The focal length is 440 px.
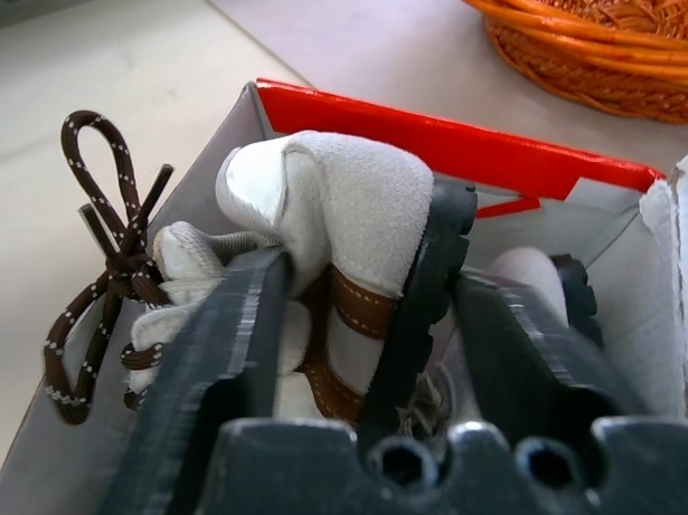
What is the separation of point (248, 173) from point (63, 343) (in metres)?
0.062

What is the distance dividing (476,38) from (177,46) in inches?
8.12

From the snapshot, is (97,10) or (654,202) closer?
(654,202)

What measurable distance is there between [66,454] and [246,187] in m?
0.094

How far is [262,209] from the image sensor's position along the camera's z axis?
10.5 centimetres

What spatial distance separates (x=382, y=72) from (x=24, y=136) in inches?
8.65

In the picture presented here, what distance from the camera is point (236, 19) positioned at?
31.7 centimetres

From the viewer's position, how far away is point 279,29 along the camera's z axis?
12.23 inches

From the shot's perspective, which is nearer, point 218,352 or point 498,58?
point 218,352

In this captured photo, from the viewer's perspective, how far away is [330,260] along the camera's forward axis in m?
0.106

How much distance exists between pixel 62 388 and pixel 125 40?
0.920 feet

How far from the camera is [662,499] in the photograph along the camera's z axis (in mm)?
52

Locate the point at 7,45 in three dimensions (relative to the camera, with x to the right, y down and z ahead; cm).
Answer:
(-23.0, -14.5, 29.6)

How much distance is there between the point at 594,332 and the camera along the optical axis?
13.9 cm

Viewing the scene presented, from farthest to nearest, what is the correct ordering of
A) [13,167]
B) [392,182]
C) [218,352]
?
[13,167] > [392,182] > [218,352]

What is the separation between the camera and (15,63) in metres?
0.287

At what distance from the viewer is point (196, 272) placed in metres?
0.109

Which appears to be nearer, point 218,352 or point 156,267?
point 218,352

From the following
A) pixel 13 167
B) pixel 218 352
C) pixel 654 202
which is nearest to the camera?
pixel 218 352

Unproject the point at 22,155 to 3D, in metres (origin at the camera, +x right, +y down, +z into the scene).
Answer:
(-0.182, -0.058, 0.246)

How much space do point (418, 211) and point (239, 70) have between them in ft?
0.771

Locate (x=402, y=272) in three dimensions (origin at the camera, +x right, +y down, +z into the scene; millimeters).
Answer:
(13, 3, 99)

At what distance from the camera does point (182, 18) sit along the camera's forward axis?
0.317m
